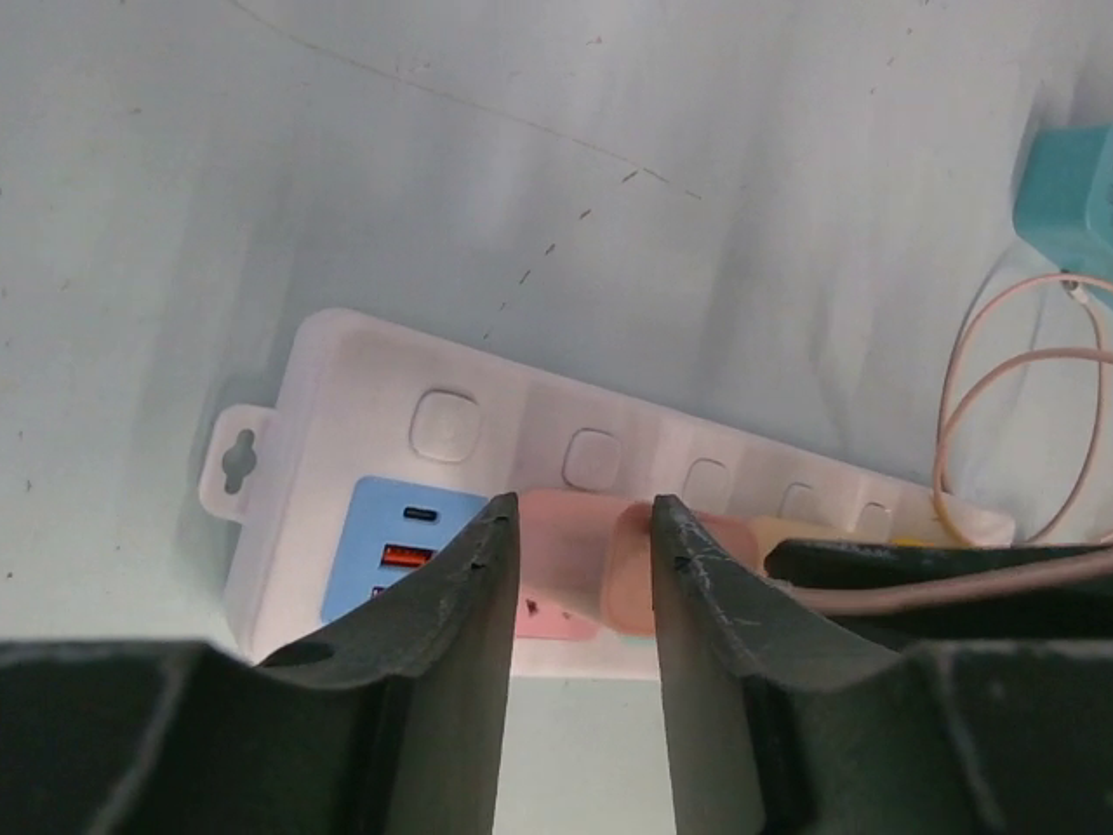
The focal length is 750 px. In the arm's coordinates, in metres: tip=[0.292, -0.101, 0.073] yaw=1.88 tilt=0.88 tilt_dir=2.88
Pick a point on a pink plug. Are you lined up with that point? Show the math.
Pink plug: pixel (621, 567)
Going straight down, the gripper lands at: (500, 477)
Error right in the picture ≈ 0.009 m
Error up in the picture ≈ -0.012 m
Picture right, in the arm's axes = (cos(yaw), sin(yaw)) = (cos(1.88), sin(1.88)) = (-0.304, 0.953)
Picture up, in the arm's axes = (-sin(yaw), cos(yaw)) = (-0.953, -0.304)
Move = error right * picture right + error up * picture up = 0.009 * (-0.304, 0.953) + (-0.012) * (-0.953, -0.304) = (0.009, 0.012) m
Target = tip + move = (0.292, -0.101) + (0.009, 0.012) = (0.301, -0.089) m
Length of the move = sqrt(0.009^2 + 0.012^2) = 0.015 m
Lined up (within 0.02 m)? 0.015 < 0.02, so yes
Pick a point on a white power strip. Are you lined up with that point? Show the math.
White power strip: pixel (371, 376)
Going straight down, the gripper lands at: (500, 477)
Error right in the picture ≈ -0.029 m
Error up in the picture ≈ 0.026 m
Picture right, in the arm's axes = (cos(yaw), sin(yaw)) = (cos(1.88), sin(1.88)) = (-0.304, 0.953)
Picture up, in the arm's axes = (-sin(yaw), cos(yaw)) = (-0.953, -0.304)
Move = error right * picture right + error up * picture up = -0.029 * (-0.304, 0.953) + 0.026 * (-0.953, -0.304) = (-0.016, -0.036) m
Target = tip + move = (0.292, -0.101) + (-0.016, -0.036) = (0.276, -0.137) m
Length of the move = sqrt((-0.016)^2 + (-0.036)^2) = 0.039 m
Lined up (within 0.02 m)? 0.039 >= 0.02, so no
